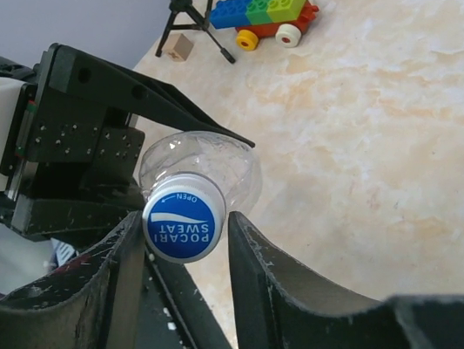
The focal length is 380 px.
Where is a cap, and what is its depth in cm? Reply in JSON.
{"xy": [184, 210], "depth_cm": 13.7}
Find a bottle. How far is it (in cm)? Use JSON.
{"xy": [182, 178], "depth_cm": 14.4}
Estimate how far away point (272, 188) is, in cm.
37.0
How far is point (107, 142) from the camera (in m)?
0.236
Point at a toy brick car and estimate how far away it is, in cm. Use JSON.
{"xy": [274, 14], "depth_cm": 42.7}
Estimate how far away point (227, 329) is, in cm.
33.1
